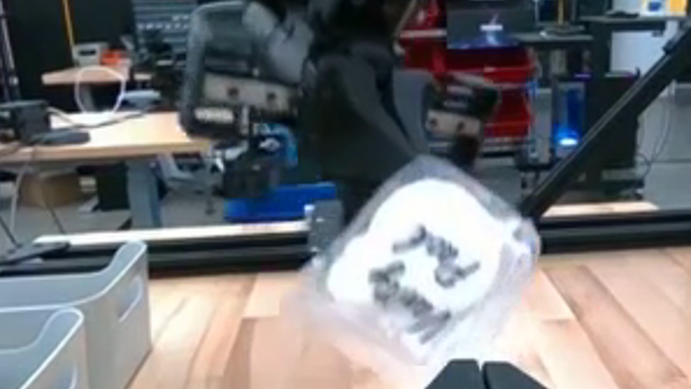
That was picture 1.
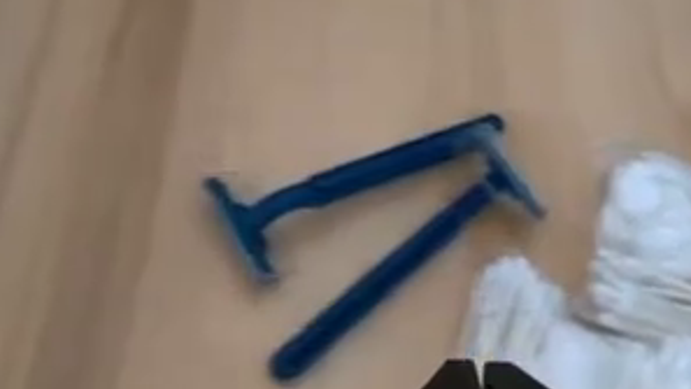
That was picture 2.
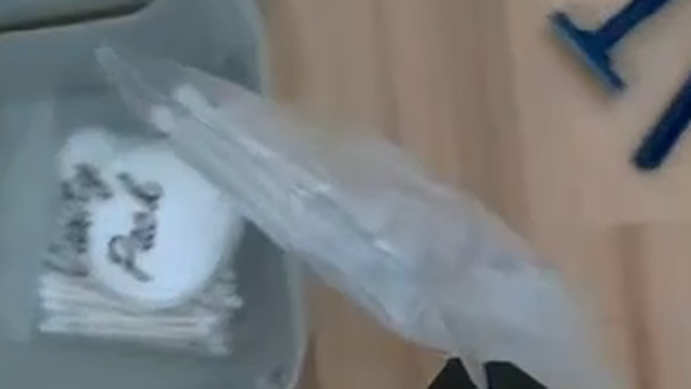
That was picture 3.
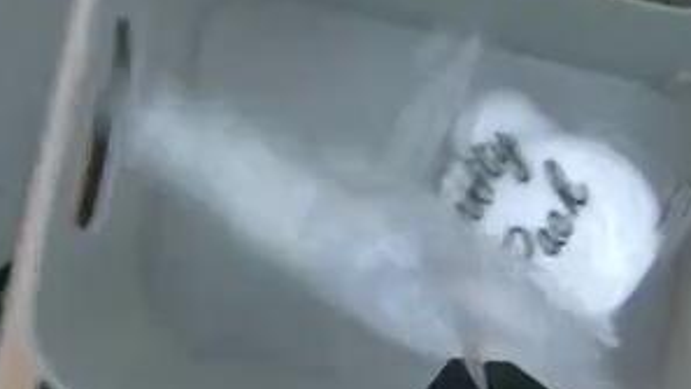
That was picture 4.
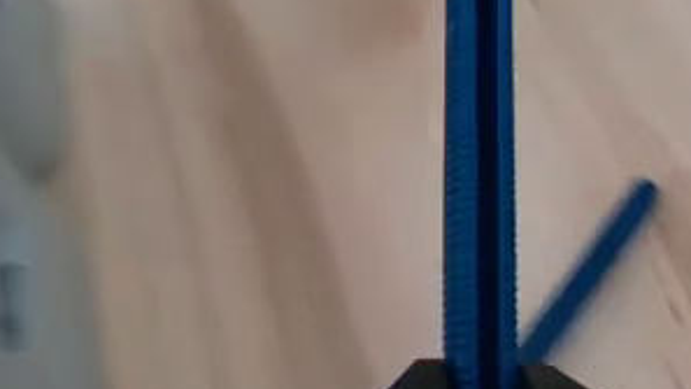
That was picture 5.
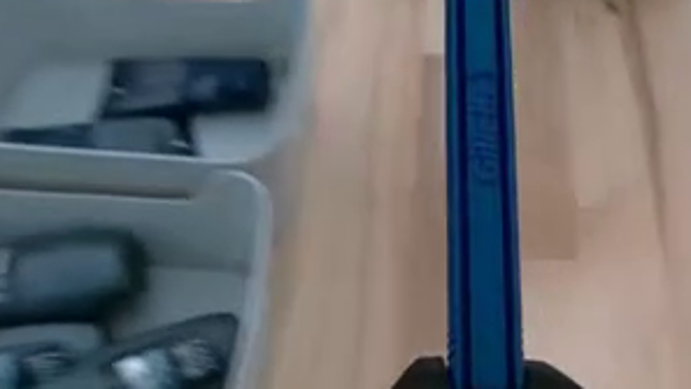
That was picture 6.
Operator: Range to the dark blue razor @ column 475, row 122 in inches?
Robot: Its depth is about 4.2 inches.
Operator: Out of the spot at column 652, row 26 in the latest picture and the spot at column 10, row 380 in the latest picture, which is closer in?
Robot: The spot at column 10, row 380 in the latest picture, it seems.
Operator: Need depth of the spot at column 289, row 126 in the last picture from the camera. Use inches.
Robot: About 14.7 inches.
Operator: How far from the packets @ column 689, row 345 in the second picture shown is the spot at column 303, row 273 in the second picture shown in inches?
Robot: 5.0 inches
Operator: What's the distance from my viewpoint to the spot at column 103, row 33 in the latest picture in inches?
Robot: The spot at column 103, row 33 in the latest picture sits about 18.5 inches away.
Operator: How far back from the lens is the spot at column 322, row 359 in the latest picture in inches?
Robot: Roughly 14.5 inches.
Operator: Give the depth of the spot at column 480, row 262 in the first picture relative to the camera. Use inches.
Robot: 13.1 inches or so.
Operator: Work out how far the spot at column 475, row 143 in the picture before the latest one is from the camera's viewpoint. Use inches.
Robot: That's 4.3 inches.
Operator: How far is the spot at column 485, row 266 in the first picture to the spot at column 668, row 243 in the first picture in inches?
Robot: Roughly 19.9 inches in a straight line.
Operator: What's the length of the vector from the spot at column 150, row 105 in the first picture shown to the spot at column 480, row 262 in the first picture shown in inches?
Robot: Somewhere around 103.4 inches.
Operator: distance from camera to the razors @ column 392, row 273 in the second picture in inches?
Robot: 9.9 inches, roughly.
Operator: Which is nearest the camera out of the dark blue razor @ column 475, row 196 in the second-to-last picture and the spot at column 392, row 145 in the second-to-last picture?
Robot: The dark blue razor @ column 475, row 196 in the second-to-last picture is in front.
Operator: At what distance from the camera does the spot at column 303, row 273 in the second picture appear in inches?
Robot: Close to 10.0 inches.
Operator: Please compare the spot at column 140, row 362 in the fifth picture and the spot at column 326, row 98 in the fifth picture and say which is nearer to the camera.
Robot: The nearer one is the spot at column 140, row 362 in the fifth picture.
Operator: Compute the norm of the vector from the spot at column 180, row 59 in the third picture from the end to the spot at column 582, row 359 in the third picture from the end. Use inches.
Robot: Approximately 6.4 inches.
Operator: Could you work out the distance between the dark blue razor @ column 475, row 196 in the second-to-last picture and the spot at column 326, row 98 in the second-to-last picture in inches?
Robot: Approximately 8.5 inches.
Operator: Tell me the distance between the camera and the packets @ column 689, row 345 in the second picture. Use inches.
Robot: Looks like 8.9 inches.
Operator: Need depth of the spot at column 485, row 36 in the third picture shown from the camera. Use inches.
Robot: That's 12.1 inches.
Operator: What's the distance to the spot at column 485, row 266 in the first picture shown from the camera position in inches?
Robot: That's 13.0 inches.
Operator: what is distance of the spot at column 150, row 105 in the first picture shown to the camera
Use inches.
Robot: Its depth is about 111.2 inches.
